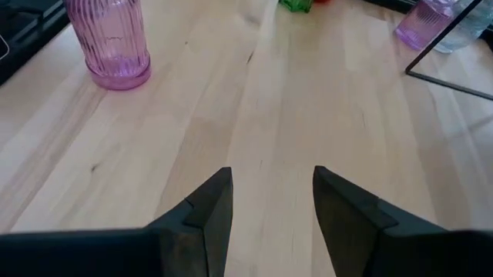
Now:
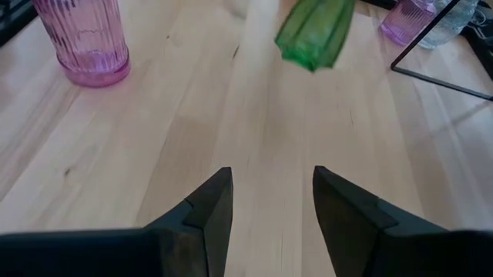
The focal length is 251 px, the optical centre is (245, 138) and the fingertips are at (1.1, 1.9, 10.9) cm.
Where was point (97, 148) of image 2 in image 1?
[120, 147]
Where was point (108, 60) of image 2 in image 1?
[131, 65]
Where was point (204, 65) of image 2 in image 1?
[220, 70]
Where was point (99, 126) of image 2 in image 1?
[122, 127]
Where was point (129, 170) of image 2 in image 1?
[148, 169]
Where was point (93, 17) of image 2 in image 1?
[120, 25]
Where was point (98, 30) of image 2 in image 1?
[123, 37]
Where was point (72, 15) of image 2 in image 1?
[101, 24]
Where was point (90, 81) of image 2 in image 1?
[114, 84]
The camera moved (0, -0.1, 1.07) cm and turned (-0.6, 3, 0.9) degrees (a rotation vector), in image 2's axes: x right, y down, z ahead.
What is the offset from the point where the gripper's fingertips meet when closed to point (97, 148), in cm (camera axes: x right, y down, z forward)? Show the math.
In image 1: (120, 147)
Lens distortion: small
Without the rotation = (120, 147) rotated by (0.6, -3, -0.9) degrees = (103, 147)
Shift in x = 103 - 97 = 6 px, too small to triangulate
Estimated depth ≈ 21.9 cm
Right of the camera ≈ -13.1 cm
Down from the camera ≈ 0.9 cm
Offset = (right, down, depth) - fingertips = (-13.1, 0.9, 21.9) - (1.1, 1.9, 10.9) = (-14.2, -1.0, 11.0) cm
Between the fingers? no
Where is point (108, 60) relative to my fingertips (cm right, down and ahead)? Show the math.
In image 1: (131, 65)
Lens distortion: small
Without the rotation = (131, 65) rotated by (0.6, -3, -0.9) degrees = (113, 62)
Shift in x = 113 - 108 = 5 px, too small to triangulate
Estimated depth ≈ 23.9 cm
Right of the camera ≈ -13.2 cm
Down from the camera ≈ -7.5 cm
Offset = (right, down, depth) - fingertips = (-13.2, -7.5, 23.9) - (1.1, 1.9, 10.9) = (-14.3, -9.4, 13.0) cm
Between the fingers? no
